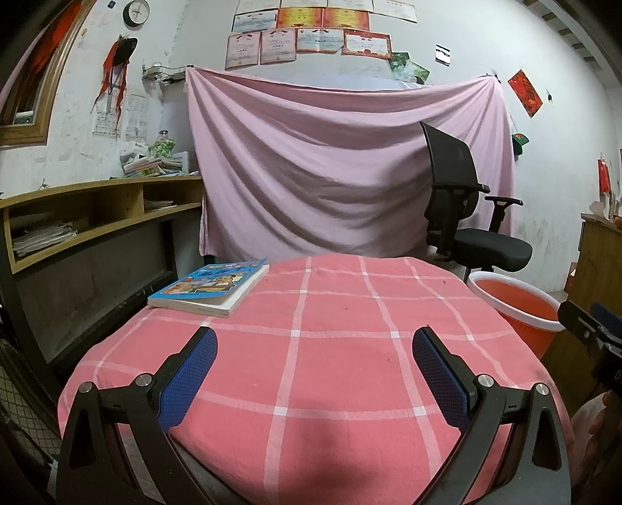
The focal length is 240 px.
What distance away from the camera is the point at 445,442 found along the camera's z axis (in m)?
0.112

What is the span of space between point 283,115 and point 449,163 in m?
0.820

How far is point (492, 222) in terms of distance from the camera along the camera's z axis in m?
0.983

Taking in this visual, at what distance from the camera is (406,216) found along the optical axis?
1147 millimetres

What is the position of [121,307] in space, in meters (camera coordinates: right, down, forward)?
(-0.872, 0.205, 0.821)

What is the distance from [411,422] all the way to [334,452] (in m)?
0.061

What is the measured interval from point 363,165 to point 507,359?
1.066 m

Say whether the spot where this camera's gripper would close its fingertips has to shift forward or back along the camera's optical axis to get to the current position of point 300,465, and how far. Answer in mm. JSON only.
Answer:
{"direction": "back", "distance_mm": 20}

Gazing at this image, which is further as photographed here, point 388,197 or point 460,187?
point 388,197

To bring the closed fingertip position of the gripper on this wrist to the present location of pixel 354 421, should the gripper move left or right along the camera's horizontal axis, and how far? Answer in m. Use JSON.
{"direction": "right", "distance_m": 0.031}

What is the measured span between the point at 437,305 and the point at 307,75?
1.256 metres

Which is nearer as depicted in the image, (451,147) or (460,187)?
(460,187)

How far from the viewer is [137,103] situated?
783 millimetres

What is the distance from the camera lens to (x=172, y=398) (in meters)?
0.063

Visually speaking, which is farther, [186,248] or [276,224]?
[186,248]

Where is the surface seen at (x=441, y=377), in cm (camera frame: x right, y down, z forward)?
(5.1, 4.5, 7.6)

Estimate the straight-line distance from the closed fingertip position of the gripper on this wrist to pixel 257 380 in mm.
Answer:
94

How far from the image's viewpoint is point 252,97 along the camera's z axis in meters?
0.954

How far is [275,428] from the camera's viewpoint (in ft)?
0.449

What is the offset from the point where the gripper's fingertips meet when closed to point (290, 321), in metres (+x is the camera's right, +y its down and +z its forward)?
(-0.025, 0.033, 0.138)

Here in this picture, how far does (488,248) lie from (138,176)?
142.8 cm

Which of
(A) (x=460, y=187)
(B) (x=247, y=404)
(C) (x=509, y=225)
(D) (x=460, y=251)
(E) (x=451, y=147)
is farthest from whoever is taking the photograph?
(C) (x=509, y=225)

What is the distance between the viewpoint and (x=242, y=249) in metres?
1.134

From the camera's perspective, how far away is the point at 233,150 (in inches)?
40.05

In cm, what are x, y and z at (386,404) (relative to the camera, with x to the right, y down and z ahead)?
(5.8, 11.1, 15.6)

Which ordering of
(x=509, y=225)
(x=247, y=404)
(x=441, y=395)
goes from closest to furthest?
(x=441, y=395) → (x=247, y=404) → (x=509, y=225)

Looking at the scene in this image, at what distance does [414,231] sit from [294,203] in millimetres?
632
